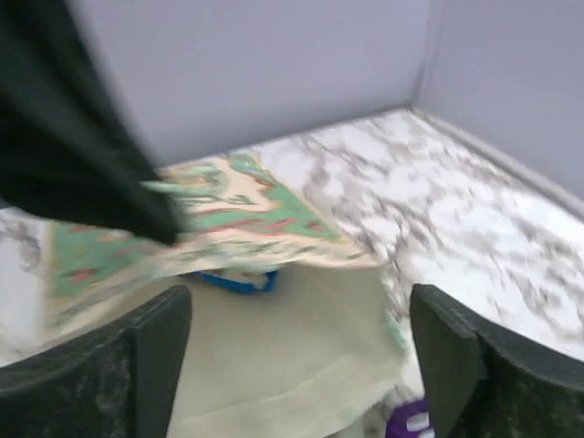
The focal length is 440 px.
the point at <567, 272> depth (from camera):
0.494 m
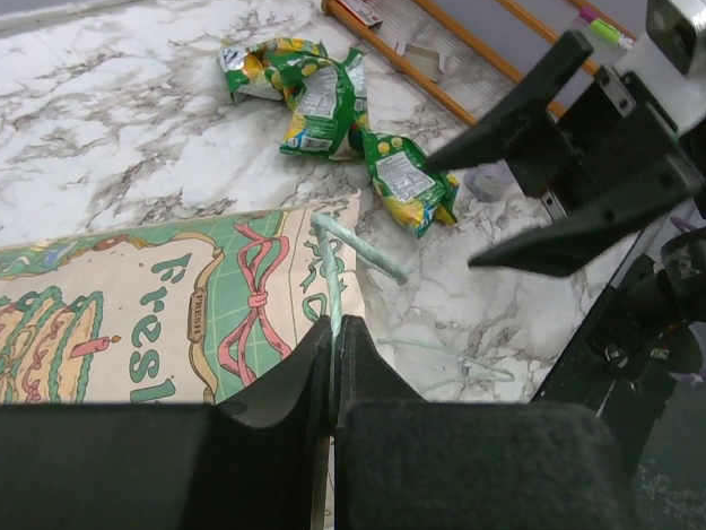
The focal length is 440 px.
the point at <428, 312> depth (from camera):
0.481 m
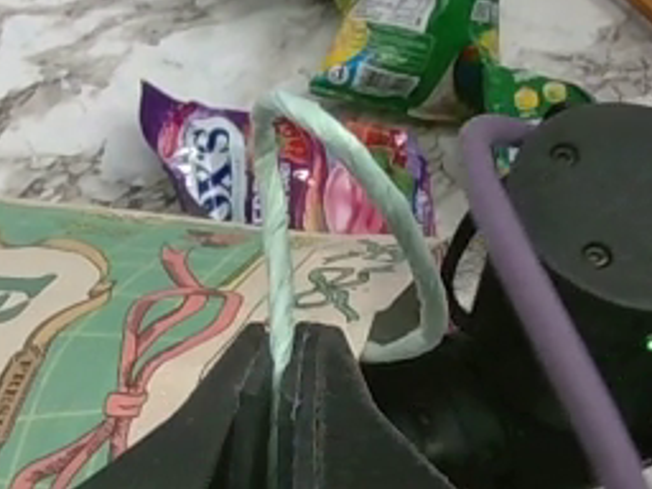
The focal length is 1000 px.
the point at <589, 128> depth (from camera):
0.219 m
